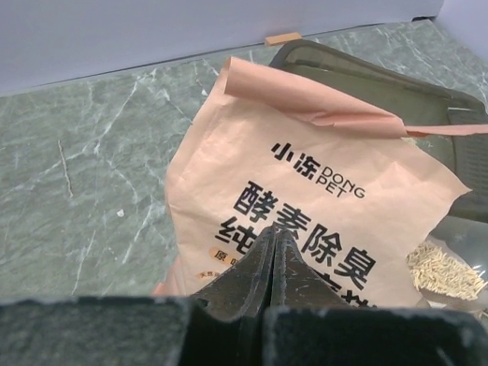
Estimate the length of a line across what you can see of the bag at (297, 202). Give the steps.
Actual size ≈ 16.9 cm
Opposite edges: (169, 169), (426, 235)
Apparent size = sqrt((426 - 169)^2 + (235 - 169)^2) = 265 px
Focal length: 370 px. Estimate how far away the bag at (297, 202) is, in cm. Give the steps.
Depth = focal length * actual size / apparent size = 370 * 16.9 / 265 = 23.6 cm
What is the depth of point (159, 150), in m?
0.51
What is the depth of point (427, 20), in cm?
87.2
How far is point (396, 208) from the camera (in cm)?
23.2
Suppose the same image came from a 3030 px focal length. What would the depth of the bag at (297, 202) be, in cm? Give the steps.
Depth = focal length * actual size / apparent size = 3030 * 16.9 / 265 = 193.2 cm
